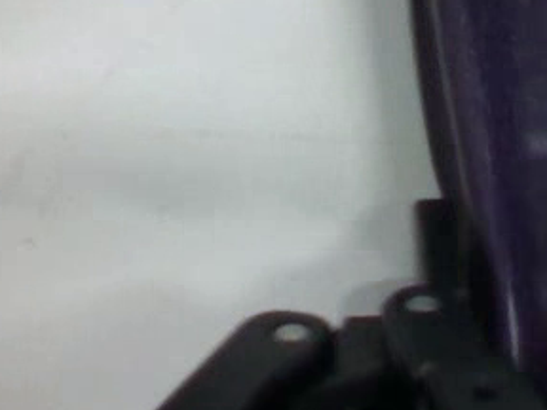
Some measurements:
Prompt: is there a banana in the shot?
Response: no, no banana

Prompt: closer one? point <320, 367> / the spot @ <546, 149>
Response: point <320, 367>

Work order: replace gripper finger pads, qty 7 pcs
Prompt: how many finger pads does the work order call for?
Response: 7 pcs

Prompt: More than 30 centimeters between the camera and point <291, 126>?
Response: nope

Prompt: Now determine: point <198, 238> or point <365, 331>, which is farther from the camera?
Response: point <198, 238>

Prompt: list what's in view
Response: A white surface, black gripper fingers, and part of a glossy dark purple object.

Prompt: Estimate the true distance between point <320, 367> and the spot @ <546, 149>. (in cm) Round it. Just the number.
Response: 5

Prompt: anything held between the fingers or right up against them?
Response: nothing clearly gripped; glossy dark purple object right by the right finger

